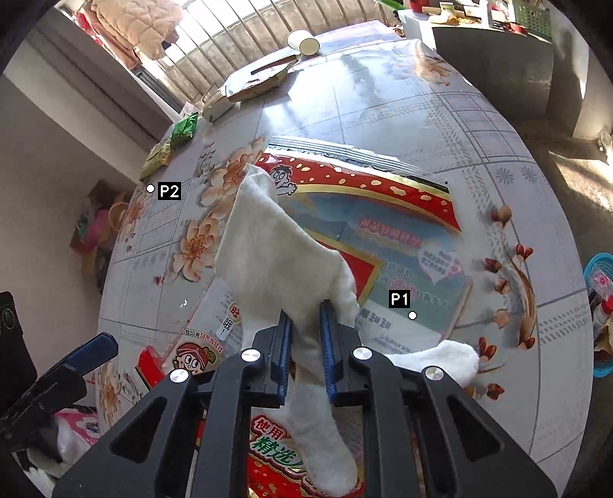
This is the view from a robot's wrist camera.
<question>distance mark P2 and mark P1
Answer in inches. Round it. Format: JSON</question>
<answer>{"answer_in": 17}</answer>
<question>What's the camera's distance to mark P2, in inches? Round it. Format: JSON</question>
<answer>{"answer_in": 14}</answer>
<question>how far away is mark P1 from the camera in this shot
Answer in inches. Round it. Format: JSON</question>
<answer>{"answer_in": 4}</answer>
